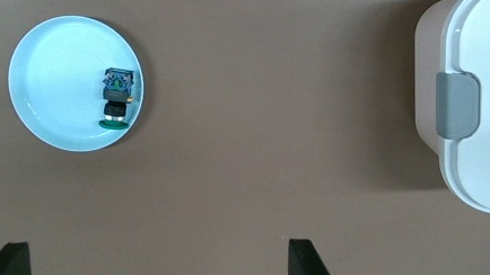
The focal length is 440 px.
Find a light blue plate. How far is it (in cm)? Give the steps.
Pixel: (62, 59)
Edge pixels: (76, 16), (76, 150)
Size in the image = 150 - 16 = 134 px
Actual size ≈ 18.4 cm
Distance = focal length · actual size / size in the image = 440 · 18.4 / 134 = 60.4 cm
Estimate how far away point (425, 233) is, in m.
0.60
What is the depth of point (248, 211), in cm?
61.6
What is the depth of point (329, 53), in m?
0.57
